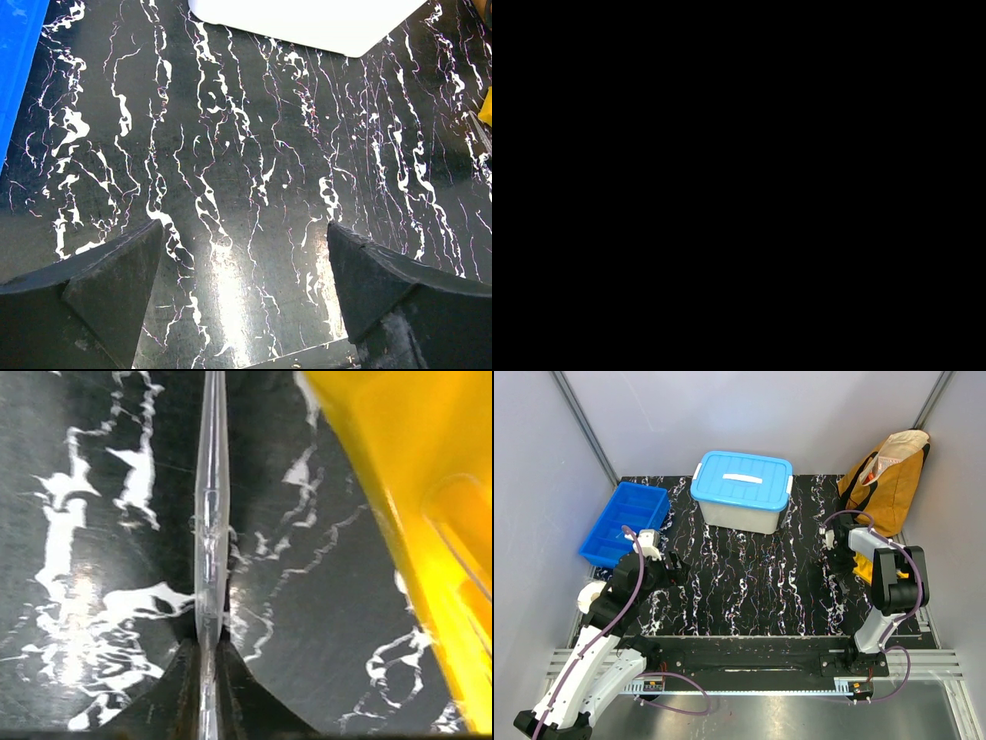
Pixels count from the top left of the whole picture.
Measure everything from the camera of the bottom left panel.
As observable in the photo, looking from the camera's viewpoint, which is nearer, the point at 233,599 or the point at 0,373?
the point at 0,373

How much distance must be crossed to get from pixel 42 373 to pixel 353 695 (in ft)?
0.48

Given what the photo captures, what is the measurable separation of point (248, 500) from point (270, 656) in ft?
0.20

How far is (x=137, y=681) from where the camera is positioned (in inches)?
6.12

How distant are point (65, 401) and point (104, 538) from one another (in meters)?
0.03

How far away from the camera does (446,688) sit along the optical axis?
18.2cm

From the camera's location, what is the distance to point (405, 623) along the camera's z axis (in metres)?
0.15

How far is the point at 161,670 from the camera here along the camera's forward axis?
6.03 inches

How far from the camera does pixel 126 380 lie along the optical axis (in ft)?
0.31

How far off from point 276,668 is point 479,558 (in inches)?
3.35

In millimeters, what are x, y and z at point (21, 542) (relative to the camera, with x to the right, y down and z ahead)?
(-54, -3, 114)

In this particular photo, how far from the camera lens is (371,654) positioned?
16.2 cm

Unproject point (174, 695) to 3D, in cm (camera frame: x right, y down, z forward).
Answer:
(-1.4, 2.8, 9.5)

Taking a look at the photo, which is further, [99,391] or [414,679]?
[414,679]

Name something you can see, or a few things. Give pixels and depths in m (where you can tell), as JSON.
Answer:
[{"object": "thin clear tube", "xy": [212, 473]}, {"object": "yellow rack", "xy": [432, 422], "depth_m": 0.092}]

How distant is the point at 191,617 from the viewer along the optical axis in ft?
0.46

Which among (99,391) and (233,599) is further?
(233,599)

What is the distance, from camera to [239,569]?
0.13 m
